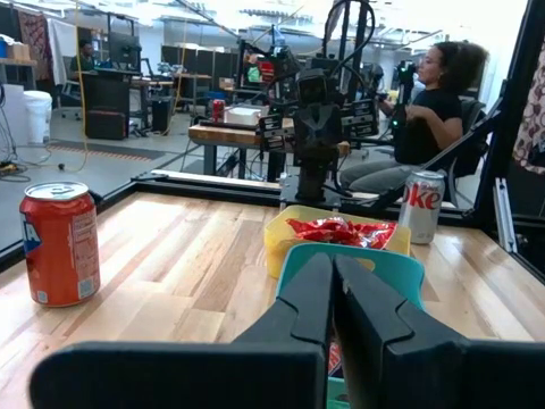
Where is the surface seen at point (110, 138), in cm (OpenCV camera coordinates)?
(-222.3, -91.7, 525.7)

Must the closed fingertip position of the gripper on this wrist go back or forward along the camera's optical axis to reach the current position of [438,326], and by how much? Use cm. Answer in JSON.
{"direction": "back", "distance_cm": 4.6}

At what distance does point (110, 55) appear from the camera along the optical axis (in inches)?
189.71

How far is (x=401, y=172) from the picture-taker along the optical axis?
214.3 centimetres

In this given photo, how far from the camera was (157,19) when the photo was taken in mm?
4878

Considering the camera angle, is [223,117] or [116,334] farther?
[223,117]

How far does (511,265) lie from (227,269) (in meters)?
0.467

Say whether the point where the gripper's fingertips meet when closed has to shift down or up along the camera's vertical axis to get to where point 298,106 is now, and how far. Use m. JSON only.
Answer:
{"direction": "up", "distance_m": 0.182}

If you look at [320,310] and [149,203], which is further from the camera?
[149,203]

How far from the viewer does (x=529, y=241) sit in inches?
28.19

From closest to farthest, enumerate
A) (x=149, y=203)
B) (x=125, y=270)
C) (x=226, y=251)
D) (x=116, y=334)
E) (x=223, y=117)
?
1. (x=116, y=334)
2. (x=125, y=270)
3. (x=226, y=251)
4. (x=149, y=203)
5. (x=223, y=117)

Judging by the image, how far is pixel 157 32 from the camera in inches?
194.38

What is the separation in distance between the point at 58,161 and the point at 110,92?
1361 mm

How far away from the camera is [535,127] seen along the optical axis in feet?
9.820

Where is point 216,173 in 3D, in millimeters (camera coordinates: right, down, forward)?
(-321, -180, 2166)

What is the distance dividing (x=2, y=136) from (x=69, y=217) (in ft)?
15.895

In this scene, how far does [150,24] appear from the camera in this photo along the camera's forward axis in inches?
193.13

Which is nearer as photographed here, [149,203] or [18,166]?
[149,203]

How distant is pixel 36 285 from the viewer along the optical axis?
400 millimetres

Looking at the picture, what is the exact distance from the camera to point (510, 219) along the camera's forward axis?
0.662 meters

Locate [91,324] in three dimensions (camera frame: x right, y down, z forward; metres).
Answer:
(-0.181, 0.121, 0.381)

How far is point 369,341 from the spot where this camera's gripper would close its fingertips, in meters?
0.042

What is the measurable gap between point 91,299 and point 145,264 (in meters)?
0.094

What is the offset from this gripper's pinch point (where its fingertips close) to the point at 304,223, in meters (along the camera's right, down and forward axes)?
(0.029, 0.007, 0.422)

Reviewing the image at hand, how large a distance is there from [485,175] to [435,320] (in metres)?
0.756

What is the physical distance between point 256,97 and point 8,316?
305.4 cm

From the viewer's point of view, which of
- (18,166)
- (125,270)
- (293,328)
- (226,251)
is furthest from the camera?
(18,166)
